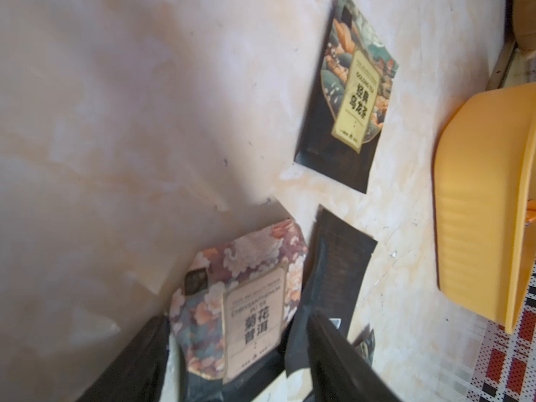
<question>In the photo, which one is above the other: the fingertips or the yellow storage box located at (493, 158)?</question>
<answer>The yellow storage box located at (493, 158).</answer>
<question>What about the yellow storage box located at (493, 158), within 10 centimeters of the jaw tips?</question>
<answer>Nope.</answer>
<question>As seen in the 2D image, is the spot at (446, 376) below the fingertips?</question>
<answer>Yep.</answer>
